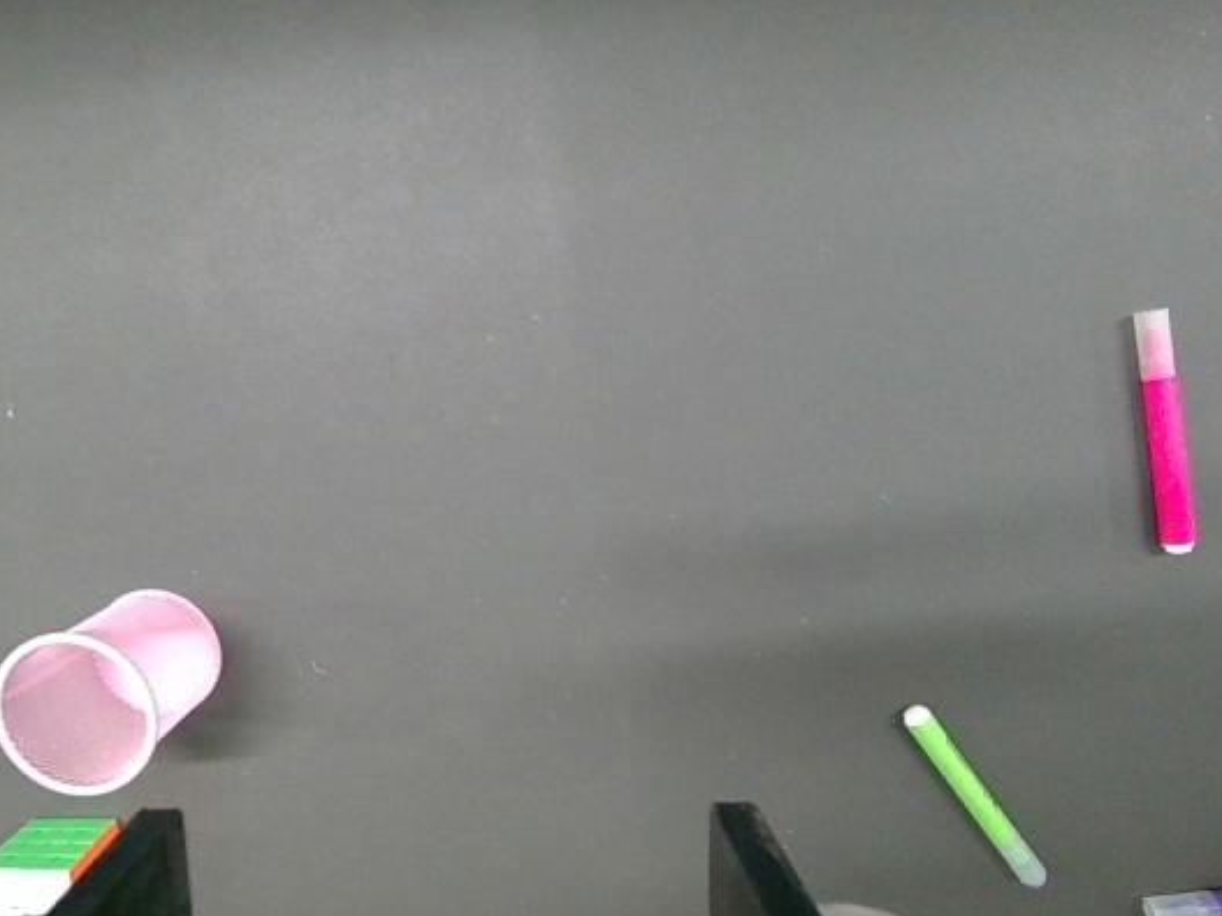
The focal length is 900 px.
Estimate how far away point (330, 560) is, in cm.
53.7
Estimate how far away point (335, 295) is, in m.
0.505
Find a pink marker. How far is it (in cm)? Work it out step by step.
Location: (1153, 323)
Edge pixels: (1152, 312), (1179, 552)
Apparent size = sqrt((1179 - 1152)^2 + (552 - 312)^2) = 242 px
Real size: about 13.0 cm
Distance = focal length * real size / apparent size = 900 * 13.0 / 242 = 48.3 cm
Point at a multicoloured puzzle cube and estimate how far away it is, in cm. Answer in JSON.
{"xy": [33, 868], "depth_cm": 53.6}
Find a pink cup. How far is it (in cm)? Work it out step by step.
Location: (86, 699)
Edge pixels: (77, 625), (144, 765)
Apparent size = sqrt((144 - 77)^2 + (765 - 625)^2) = 155 px
Real size: about 8.1 cm
Distance = focal length * real size / apparent size = 900 * 8.1 / 155 = 47.0 cm
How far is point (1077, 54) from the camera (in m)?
0.448
